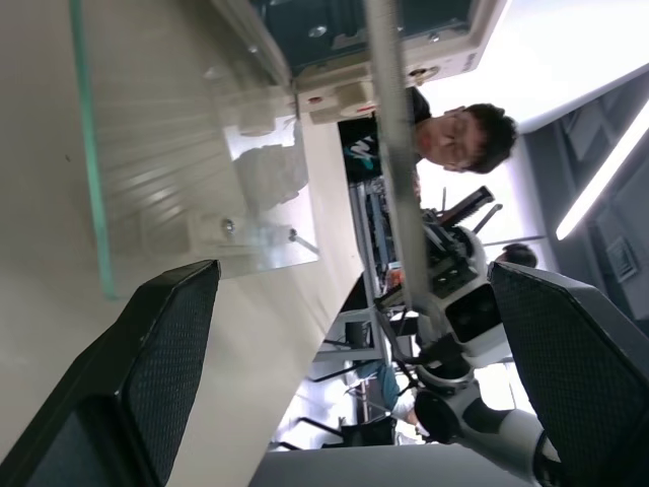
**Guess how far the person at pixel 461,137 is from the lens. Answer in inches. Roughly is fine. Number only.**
39

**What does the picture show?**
A sideways view past two black gripper fingers of a pale surface with a clear panel, a person with dark hair, and a white and black robot arm in a bright room.

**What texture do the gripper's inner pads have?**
a fine grid-like texture

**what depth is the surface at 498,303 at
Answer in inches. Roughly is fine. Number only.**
4

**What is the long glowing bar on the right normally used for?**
lighting the room

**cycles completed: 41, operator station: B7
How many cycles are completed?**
41 cycles

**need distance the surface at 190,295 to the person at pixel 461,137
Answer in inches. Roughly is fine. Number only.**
40

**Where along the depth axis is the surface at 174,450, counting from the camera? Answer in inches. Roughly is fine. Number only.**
3

